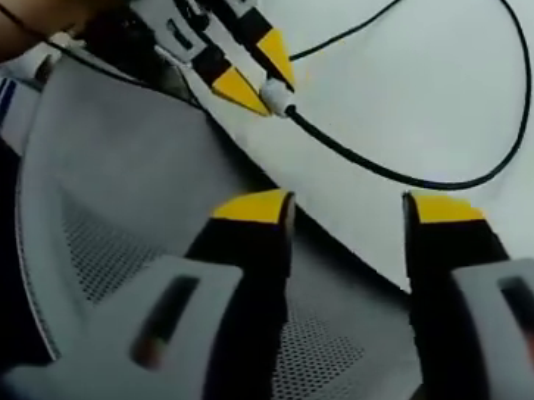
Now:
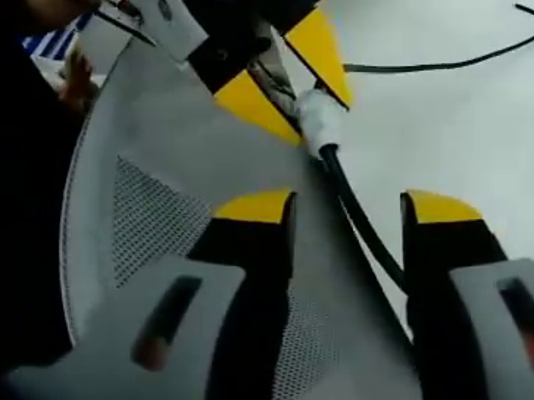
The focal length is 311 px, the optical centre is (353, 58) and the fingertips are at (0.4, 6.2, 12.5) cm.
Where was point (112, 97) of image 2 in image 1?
[47, 125]
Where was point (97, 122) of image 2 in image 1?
[37, 153]
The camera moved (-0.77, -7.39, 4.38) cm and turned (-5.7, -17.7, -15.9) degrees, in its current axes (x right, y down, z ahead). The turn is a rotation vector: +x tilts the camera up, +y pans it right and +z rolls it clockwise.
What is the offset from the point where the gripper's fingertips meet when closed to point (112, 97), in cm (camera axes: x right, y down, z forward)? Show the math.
Match in image 1: (47, 125)
Lens distortion: too large to triangulate
Depth by eye: about 20.1 cm
Right of the camera: about -20.2 cm
Down from the camera: about 3.3 cm
Offset = (right, down, depth) - fingertips = (-20.2, 3.3, 20.1) - (0.4, 6.2, 12.5) = (-20.6, -2.9, 7.6) cm
Would closing now pinch that exact spot? no
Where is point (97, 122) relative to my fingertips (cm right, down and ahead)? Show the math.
Match in image 1: (37, 153)
Lens distortion: too large to triangulate
Depth by eye: about 17.4 cm
Right of the camera: about -19.6 cm
Down from the camera: about 4.9 cm
Offset = (right, down, depth) - fingertips = (-19.6, 4.9, 17.4) - (0.4, 6.2, 12.5) = (-20.0, -1.3, 4.9) cm
Would closing now pinch that exact spot? no
